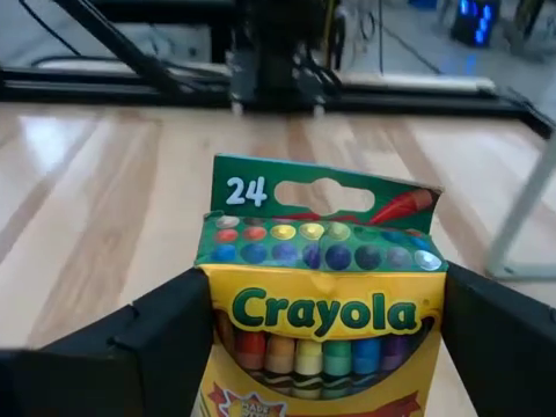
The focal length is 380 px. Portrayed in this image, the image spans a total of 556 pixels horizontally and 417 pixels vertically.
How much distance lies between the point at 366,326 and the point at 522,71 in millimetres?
4490

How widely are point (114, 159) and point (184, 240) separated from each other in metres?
0.15

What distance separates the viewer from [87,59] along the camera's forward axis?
1.963 ft

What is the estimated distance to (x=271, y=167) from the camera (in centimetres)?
10.6

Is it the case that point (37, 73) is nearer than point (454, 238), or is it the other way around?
point (454, 238)

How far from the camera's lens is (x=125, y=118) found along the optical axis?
0.48 meters

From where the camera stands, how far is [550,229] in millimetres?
343

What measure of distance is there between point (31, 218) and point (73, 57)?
1.310ft

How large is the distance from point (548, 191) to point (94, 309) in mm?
448

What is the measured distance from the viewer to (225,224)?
0.11 meters

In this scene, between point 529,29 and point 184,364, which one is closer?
point 184,364

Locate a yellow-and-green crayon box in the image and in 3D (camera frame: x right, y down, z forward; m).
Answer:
[320, 290], at (0.010, 0.020, 0.090)

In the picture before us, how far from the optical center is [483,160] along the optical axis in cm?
44.1

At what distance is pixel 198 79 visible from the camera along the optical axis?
54.0 cm

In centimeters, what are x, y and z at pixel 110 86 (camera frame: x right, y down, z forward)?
(-22.4, -16.4, 51.1)

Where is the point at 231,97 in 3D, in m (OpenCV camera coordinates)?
(-0.062, -0.146, 0.501)

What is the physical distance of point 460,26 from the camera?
444.9 cm

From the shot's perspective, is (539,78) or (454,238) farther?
(539,78)
